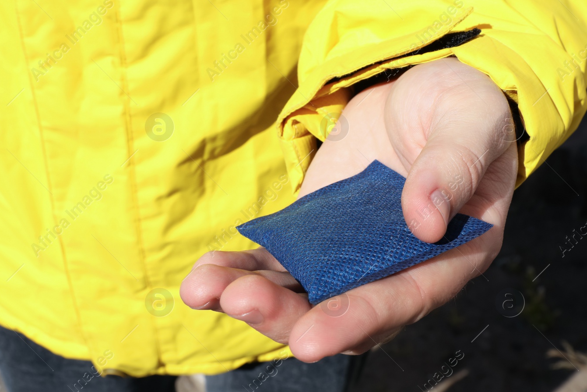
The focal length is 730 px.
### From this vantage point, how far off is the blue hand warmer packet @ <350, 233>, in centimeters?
28.5 cm.

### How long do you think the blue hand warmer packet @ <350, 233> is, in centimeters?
9.5 cm.

